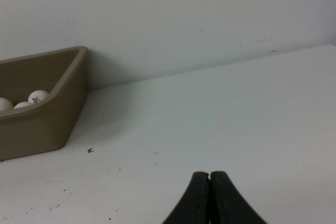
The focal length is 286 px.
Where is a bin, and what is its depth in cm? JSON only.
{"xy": [33, 132], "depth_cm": 39.3}
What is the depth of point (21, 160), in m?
0.424
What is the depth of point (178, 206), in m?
0.087
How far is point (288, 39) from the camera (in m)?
0.578
